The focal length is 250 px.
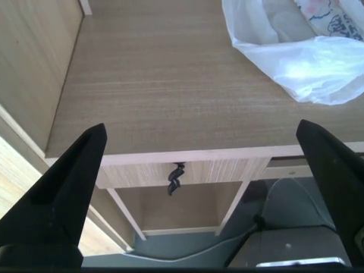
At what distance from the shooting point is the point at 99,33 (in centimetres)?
45.1

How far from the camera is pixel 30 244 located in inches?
2.68

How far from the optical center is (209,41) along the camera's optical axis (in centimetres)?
44.3

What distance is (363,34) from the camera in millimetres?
381

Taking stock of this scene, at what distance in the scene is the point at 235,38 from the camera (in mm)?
387

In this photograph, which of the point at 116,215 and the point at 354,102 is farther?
the point at 116,215

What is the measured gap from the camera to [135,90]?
1.227 feet

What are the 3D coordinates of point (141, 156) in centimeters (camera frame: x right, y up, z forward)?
(-5.0, -2.6, 31.7)

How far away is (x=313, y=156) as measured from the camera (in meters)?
0.115

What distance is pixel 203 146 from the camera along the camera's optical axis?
1.046ft

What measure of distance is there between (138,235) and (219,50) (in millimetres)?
719

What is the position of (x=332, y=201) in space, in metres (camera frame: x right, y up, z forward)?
(0.060, -0.026, 0.100)

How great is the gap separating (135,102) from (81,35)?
0.635 feet

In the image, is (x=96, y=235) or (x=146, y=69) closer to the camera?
(x=146, y=69)

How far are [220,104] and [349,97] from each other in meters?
0.171

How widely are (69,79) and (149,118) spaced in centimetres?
14.8

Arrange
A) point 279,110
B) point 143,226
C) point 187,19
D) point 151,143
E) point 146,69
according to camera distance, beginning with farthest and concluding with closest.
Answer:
point 143,226 > point 187,19 > point 146,69 > point 279,110 > point 151,143
